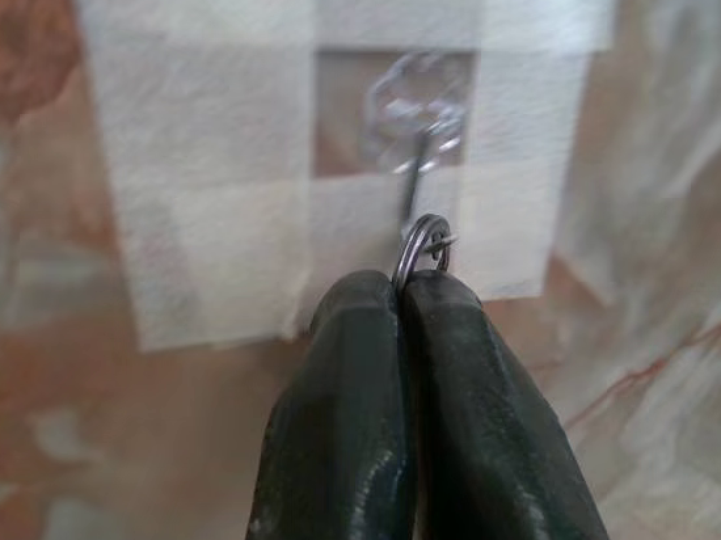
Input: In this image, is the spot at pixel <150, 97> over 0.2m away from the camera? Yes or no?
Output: no
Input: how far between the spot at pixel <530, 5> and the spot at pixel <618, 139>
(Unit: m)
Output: 0.045m
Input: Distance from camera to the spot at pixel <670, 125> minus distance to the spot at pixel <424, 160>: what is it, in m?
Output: 0.026m
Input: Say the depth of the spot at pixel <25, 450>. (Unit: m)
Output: 0.105m
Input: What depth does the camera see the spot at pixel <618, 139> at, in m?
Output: 0.129m
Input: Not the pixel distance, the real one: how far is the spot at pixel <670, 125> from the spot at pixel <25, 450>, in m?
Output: 0.166m
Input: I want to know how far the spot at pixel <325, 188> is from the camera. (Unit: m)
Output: 0.104m
